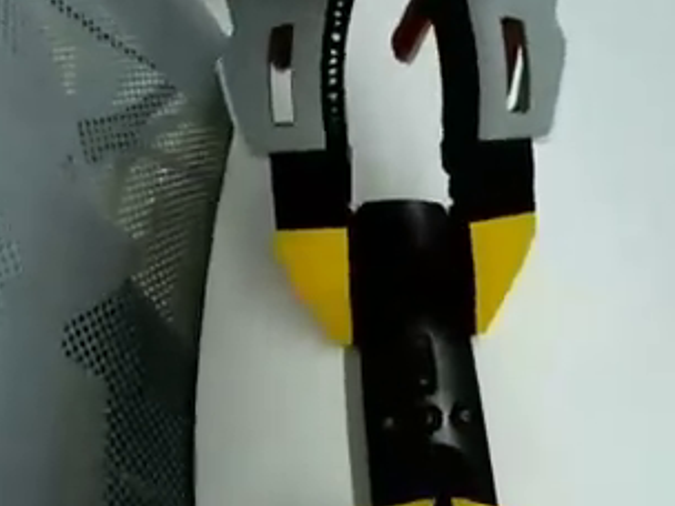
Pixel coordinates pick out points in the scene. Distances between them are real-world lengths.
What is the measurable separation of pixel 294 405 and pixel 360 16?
0.25m

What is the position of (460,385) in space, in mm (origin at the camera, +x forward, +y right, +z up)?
(149, 40, -45)

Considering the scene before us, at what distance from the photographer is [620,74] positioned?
24.3cm

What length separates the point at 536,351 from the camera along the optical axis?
6.14 inches

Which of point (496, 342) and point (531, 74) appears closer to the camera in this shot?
point (531, 74)

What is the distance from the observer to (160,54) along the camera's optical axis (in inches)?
8.71

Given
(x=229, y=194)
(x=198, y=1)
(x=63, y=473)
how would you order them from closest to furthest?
(x=63, y=473)
(x=229, y=194)
(x=198, y=1)

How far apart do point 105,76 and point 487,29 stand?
0.18 metres

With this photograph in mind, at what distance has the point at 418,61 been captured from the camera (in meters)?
0.25

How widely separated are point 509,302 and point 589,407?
50mm

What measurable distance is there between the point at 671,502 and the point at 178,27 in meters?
0.32

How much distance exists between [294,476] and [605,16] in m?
0.37

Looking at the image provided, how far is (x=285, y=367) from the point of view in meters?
0.16

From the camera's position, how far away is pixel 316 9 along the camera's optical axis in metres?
0.11

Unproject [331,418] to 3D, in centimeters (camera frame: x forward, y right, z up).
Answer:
(15.1, -0.3, -5.5)

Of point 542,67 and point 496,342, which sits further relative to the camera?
point 496,342

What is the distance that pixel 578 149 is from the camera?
0.683 ft

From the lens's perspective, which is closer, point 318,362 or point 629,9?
point 318,362

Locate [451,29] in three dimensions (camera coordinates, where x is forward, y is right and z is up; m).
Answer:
(0.121, 0.030, 0.065)

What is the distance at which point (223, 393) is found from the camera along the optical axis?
0.16 m

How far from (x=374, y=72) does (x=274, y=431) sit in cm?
19.5

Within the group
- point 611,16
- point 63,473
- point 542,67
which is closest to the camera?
point 542,67

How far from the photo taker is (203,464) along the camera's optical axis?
146mm
